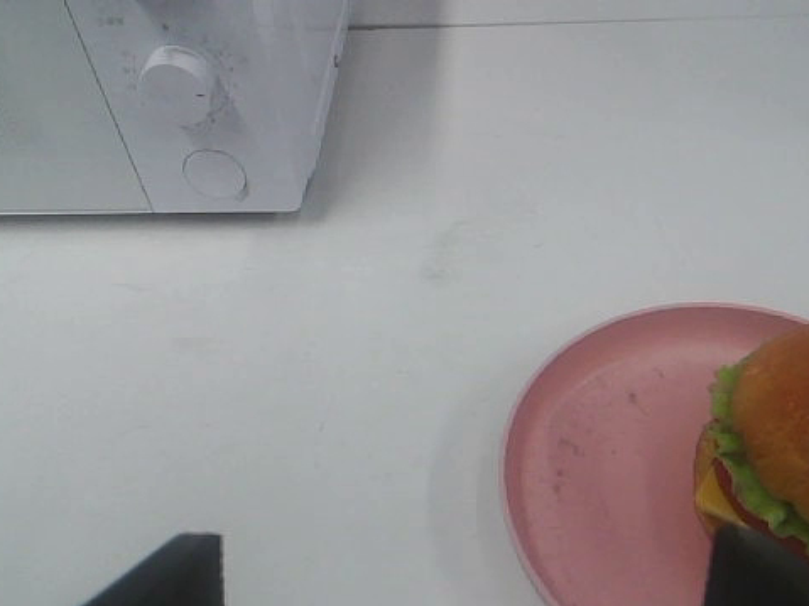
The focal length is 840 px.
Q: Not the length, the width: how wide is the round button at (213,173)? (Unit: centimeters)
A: 3.7cm
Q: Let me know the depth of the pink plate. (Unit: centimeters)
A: 42.0cm
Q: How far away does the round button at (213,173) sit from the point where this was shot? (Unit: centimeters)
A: 50.4cm
